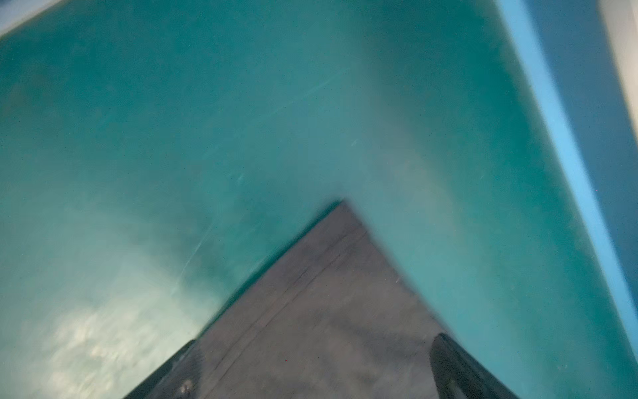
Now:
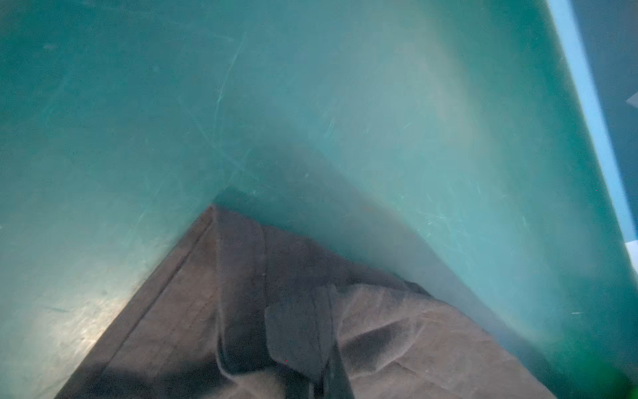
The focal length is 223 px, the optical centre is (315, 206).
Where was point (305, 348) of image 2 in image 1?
moved
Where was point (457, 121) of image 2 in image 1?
[445, 291]
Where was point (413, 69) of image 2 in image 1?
[398, 243]
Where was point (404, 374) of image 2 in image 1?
out of view
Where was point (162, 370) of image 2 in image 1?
out of view
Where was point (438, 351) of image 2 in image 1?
out of view
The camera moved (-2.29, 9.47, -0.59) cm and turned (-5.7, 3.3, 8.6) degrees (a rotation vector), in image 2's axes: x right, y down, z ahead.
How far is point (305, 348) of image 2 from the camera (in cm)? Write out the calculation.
Same point in image 1: it moved, so can't triangulate
Depth by eye ≈ 8.2 cm
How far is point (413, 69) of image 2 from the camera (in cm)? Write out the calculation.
Same point in image 1: (398, 243)
Lens distortion: small, but non-square pixels can throw off triangulation
Depth by eye ≈ 16.5 cm
